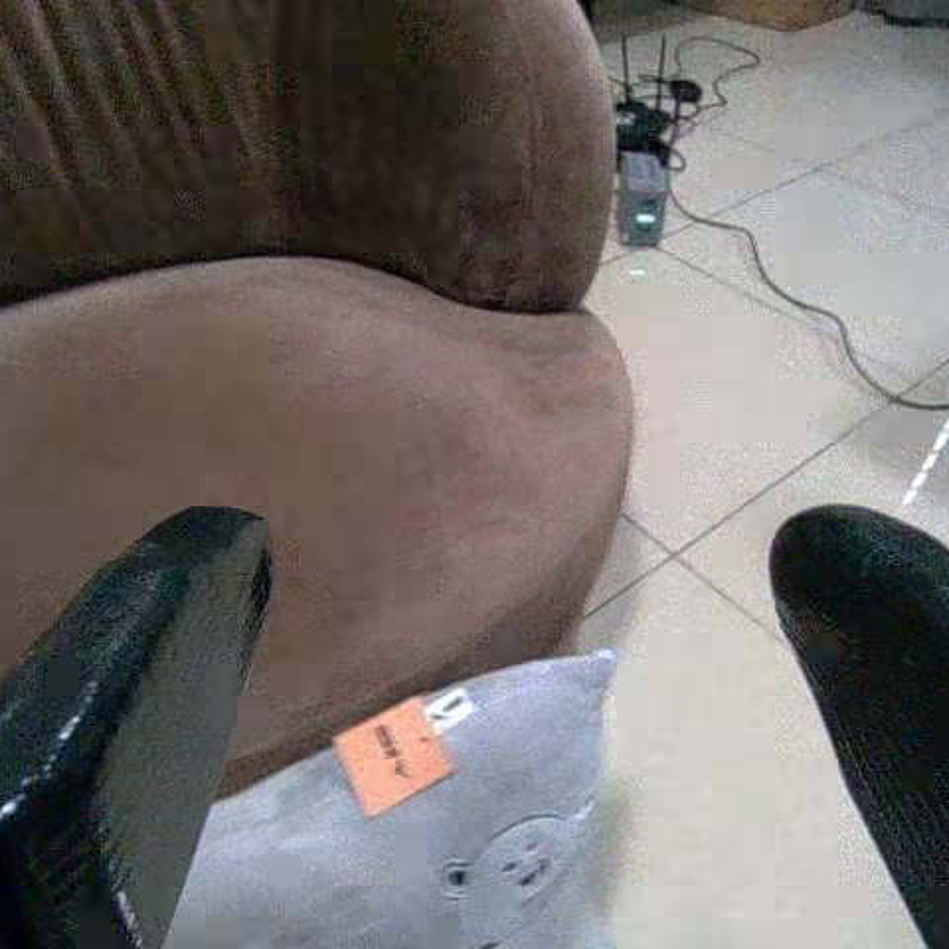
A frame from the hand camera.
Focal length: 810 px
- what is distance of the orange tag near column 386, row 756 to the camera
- ~43.2 cm
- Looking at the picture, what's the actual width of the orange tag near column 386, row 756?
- ~5.3 cm
